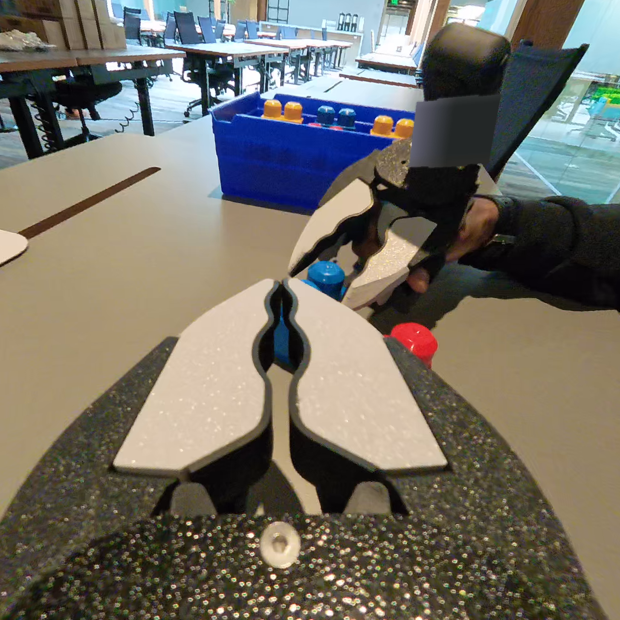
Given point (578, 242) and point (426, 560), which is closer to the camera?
point (426, 560)

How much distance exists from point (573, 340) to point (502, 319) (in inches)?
2.24

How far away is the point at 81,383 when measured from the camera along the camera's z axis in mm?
207

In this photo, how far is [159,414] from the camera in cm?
7.2

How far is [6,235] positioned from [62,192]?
0.13 metres

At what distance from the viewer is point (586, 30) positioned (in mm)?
3539

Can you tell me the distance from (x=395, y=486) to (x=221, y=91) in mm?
5391

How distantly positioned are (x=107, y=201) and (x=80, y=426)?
1.419ft

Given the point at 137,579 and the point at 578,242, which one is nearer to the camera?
the point at 137,579

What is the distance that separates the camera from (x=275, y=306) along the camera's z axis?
0.383 feet

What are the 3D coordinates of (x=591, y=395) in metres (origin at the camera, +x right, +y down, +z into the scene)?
(0.204, 0.063, 0.269)

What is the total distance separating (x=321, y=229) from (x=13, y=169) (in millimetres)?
480

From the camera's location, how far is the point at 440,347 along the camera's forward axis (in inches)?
11.24

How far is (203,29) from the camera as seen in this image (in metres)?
4.80

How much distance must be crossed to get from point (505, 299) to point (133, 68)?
2.81m

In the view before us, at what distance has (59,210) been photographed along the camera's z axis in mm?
375

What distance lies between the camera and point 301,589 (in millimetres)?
45

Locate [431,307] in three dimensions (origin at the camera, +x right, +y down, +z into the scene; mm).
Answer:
(110, -2, 329)

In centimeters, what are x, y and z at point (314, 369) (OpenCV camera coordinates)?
(0.1, 1.5, 8.7)

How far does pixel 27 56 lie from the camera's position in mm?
1547
